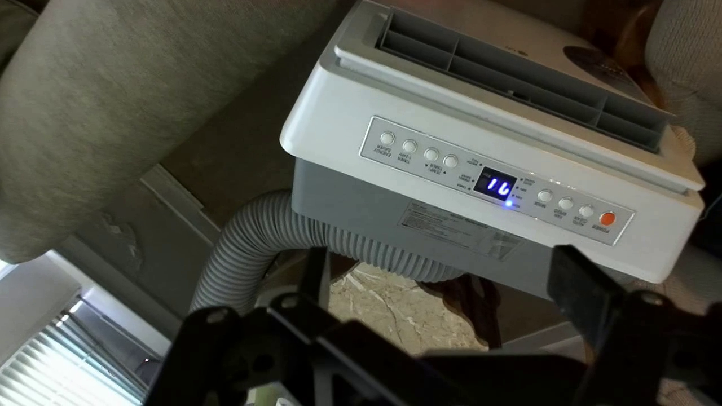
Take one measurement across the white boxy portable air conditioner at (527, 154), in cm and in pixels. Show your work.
Real size ≈ 45.5 cm
Edges: (309, 77), (699, 216)
Size in pixels = √((699 - 309)² + (216 - 77)²) = 414 px
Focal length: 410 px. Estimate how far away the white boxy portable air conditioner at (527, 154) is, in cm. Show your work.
Distance = focal length · real size / size in pixels = 410 · 45.5 / 414 = 45.1 cm
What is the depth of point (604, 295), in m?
0.125
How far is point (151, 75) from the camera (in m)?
0.583
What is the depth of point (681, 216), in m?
0.461
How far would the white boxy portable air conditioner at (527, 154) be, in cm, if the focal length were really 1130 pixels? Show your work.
Distance = focal length · real size / size in pixels = 1130 · 45.5 / 414 = 124.2 cm
